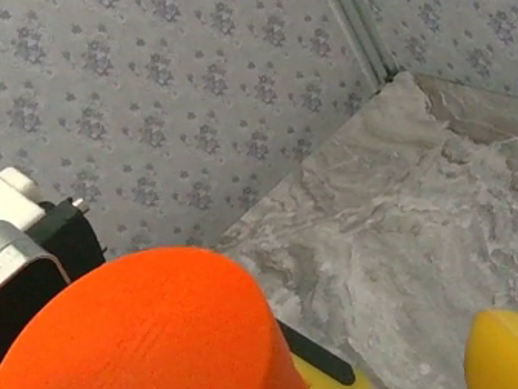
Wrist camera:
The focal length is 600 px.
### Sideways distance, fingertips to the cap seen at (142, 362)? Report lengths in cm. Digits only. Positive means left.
1.3

